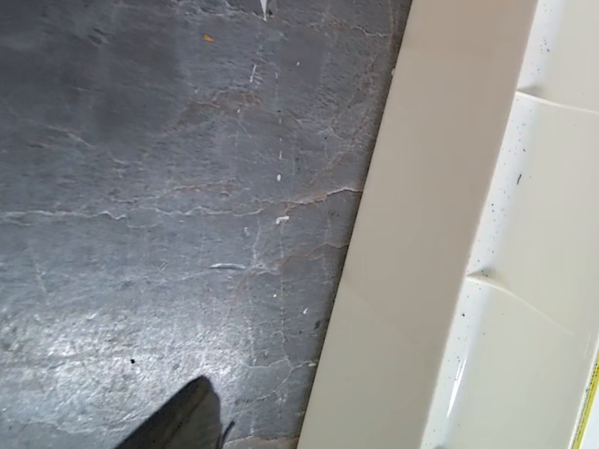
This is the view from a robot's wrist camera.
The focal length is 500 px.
Pick the farther one: the spot at 204,433 or the spot at 328,253.

the spot at 328,253

From this vantage point, how far off is the spot at 184,130, in cm?

16.4 cm or so.

Camera-to-spot at 4,318 range, in cm?

The spot at 4,318 sits about 16.5 cm away.

Distance of the spot at 239,299 from the lens, in cm?

It's roughly 18.9 cm from the lens.

What margin of depth does the spot at 236,142 have over the spot at 480,58, in cm?

Looks like 3.1 cm.

